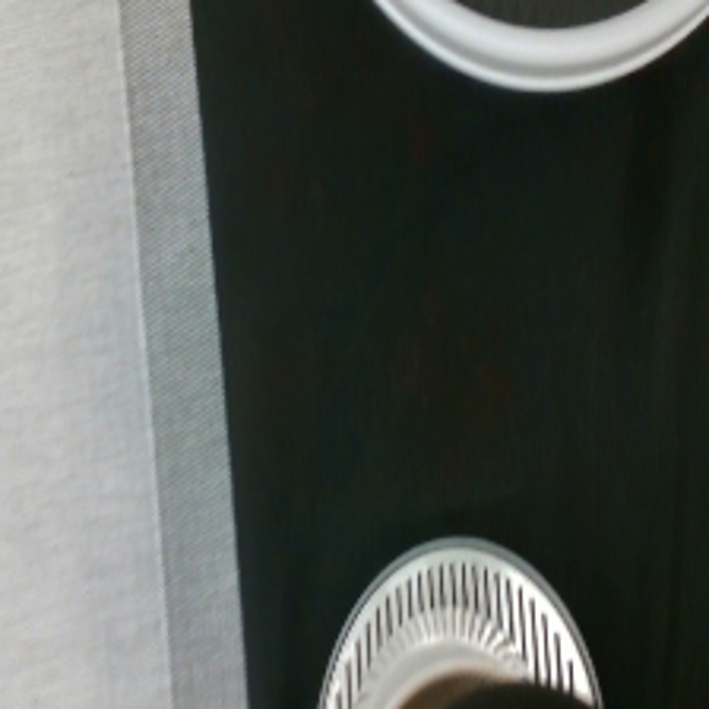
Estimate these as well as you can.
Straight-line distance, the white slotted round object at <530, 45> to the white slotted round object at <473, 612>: 0.205 m.
